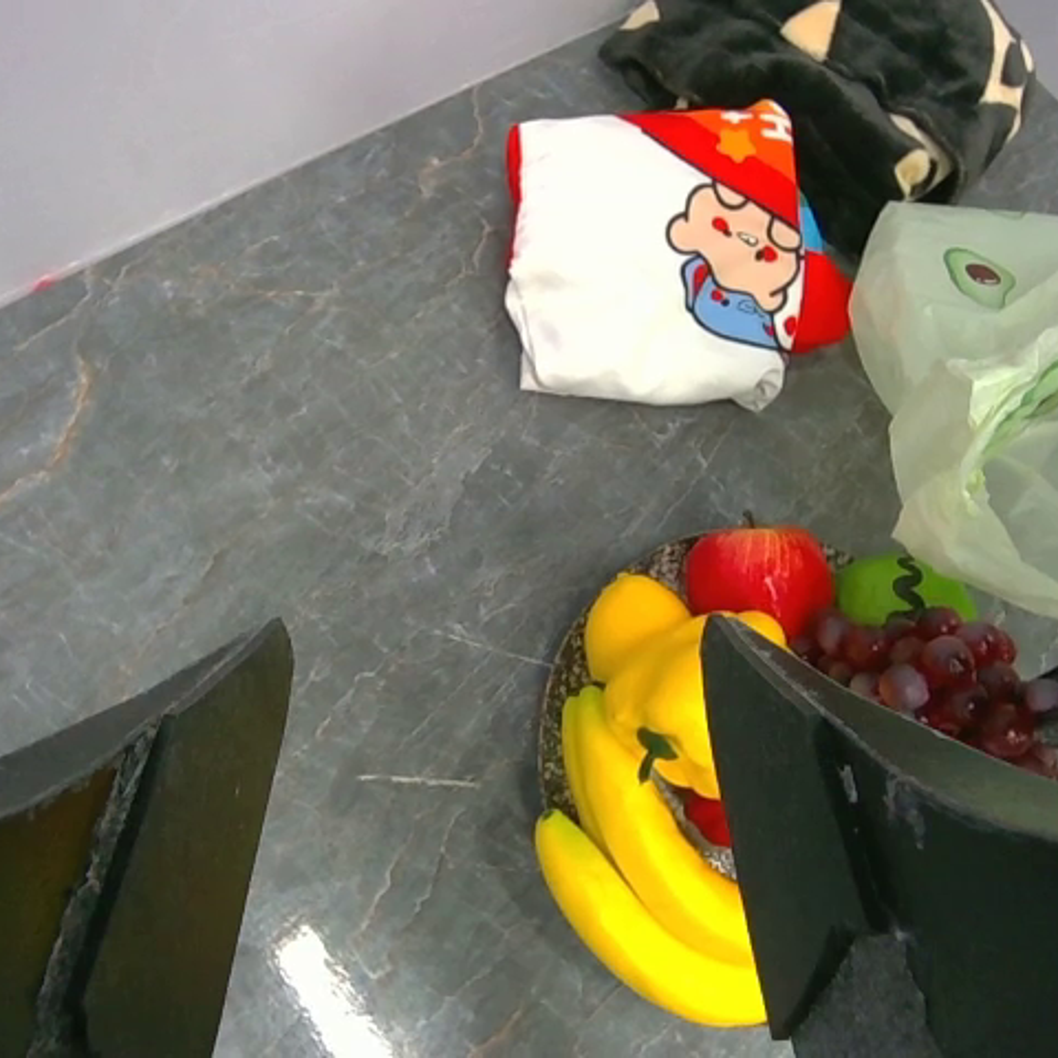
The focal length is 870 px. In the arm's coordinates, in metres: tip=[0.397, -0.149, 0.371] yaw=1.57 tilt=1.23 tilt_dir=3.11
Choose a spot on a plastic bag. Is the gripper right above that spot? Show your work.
Plastic bag: at (1043, 347)
Where the gripper would land: (450, 786)
Offset right in the picture: about 0.244 m
Offset up in the picture: about 0.164 m
Picture right, in the arm's axes = (cos(yaw), sin(yaw)) = (cos(1.57), sin(1.57)) = (0.001, 1.000)
Picture up, in the arm's axes = (-sin(yaw), cos(yaw)) = (-1.000, 0.001)
Move = offset right * picture right + offset up * picture up = 0.244 * (0.001, 1.000) + 0.164 * (-1.000, 0.001) = (-0.164, 0.244) m
New position = tip + move = (0.397, -0.149) + (-0.164, 0.244) = (0.233, 0.095) m
Length of the move = sqrt((-0.164)^2 + 0.244^2) = 0.294 m
Lined up (within 0.02 m)? 0.294 >= 0.02, so no
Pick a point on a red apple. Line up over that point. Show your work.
Red apple: at (752, 567)
Where the gripper would land: (450, 786)
Offset right in the picture: about 0.156 m
Offset up in the picture: about 0.106 m
Picture right, in the arm's axes = (cos(yaw), sin(yaw)) = (cos(1.57), sin(1.57)) = (0.001, 1.000)
Picture up, in the arm's axes = (-sin(yaw), cos(yaw)) = (-1.000, 0.001)
Move = offset right * picture right + offset up * picture up = 0.156 * (0.001, 1.000) + 0.106 * (-1.000, 0.001) = (-0.106, 0.156) m
New position = tip + move = (0.397, -0.149) + (-0.106, 0.156) = (0.291, 0.007) m
Length of the move = sqrt((-0.106)^2 + 0.156^2) = 0.189 m
Lined up before moving (within 0.02 m)? 0.189 >= 0.02, so no
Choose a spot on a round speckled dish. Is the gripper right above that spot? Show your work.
Round speckled dish: at (660, 563)
Where the gripper would land: (450, 786)
Offset right in the picture: about 0.122 m
Offset up in the picture: about 0.126 m
Picture right, in the arm's axes = (cos(yaw), sin(yaw)) = (cos(1.57), sin(1.57)) = (0.001, 1.000)
Picture up, in the arm's axes = (-sin(yaw), cos(yaw)) = (-1.000, 0.001)
Move = offset right * picture right + offset up * picture up = 0.122 * (0.001, 1.000) + 0.126 * (-1.000, 0.001) = (-0.126, 0.122) m
New position = tip + move = (0.397, -0.149) + (-0.126, 0.122) = (0.271, -0.027) m
Length of the move = sqrt((-0.126)^2 + 0.122^2) = 0.175 m
Lined up (within 0.02 m)? 0.175 >= 0.02, so no
